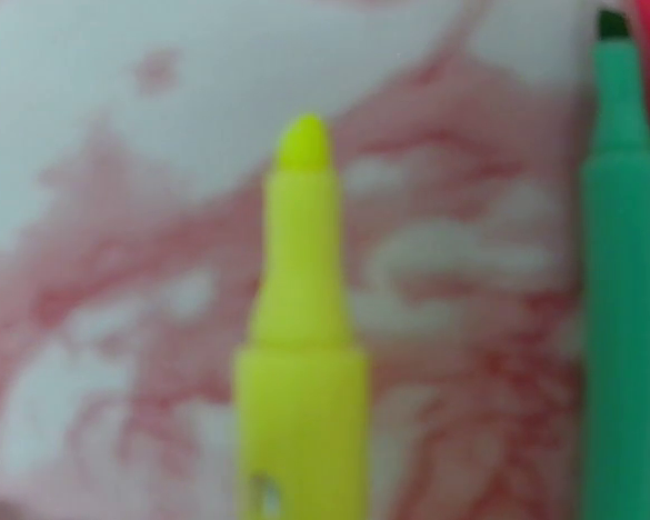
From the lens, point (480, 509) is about 118 millimetres away.
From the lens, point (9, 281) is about 136 millimetres away.
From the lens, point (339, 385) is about 75 millimetres away.
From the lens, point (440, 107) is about 124 millimetres away.
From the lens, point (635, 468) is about 103 millimetres away.
